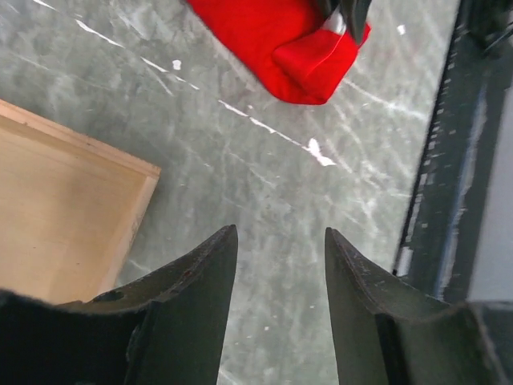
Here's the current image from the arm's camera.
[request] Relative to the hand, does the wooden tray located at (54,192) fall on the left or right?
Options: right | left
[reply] left
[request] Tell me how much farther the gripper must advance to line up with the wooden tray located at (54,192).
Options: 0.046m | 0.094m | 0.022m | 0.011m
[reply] 0.046m
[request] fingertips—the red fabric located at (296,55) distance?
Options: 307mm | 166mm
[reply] 166mm
